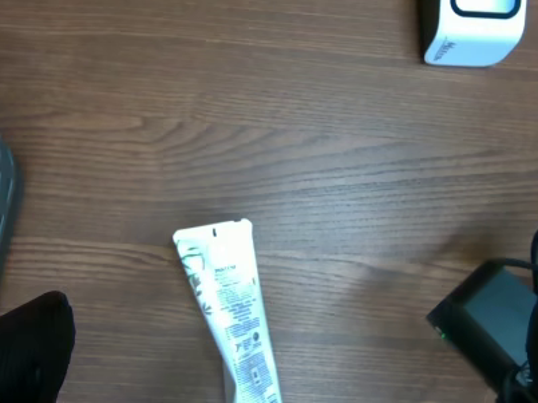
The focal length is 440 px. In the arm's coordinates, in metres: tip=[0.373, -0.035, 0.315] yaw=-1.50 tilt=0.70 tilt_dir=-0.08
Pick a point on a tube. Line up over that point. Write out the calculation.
Tube: pixel (213, 247)
Spot straight below the gripper: (250, 280)
Error right in the image ≈ -0.033 m
Error up in the image ≈ 0.028 m
Image right, in the arm's axes = (cos(yaw), sin(yaw)) = (cos(-1.50), sin(-1.50)) = (0.071, -0.997)
Image up, in the arm's axes = (-sin(yaw), cos(yaw)) = (0.997, 0.071)
Move = error right × image right + error up × image up = -0.033 × (0.071, -0.997) + 0.028 × (0.997, 0.071) = (0.026, 0.035) m
Target = tip + move = (0.373, -0.035) + (0.026, 0.035) = (0.399, 0.000) m
Length of the move = √(0.026² + 0.035²) = 0.044 m
Lined up before the move (within 0.02 m)? 0.044 ≥ 0.02, so no
